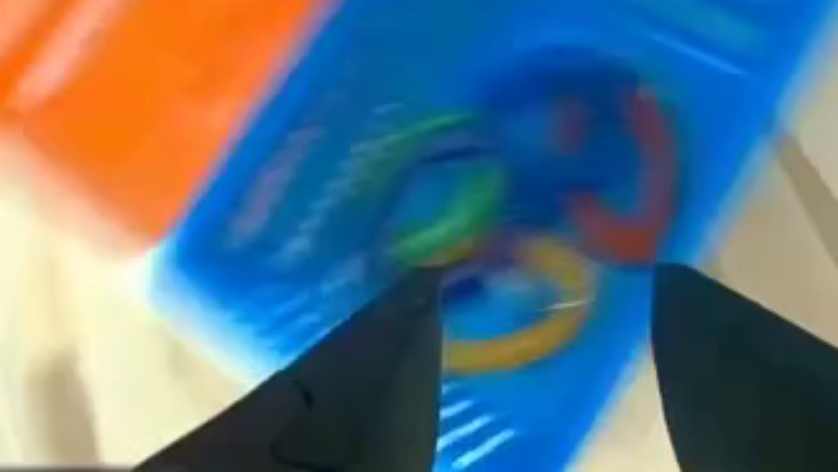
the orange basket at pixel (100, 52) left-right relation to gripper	Left.
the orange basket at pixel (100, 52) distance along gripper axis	179 mm.
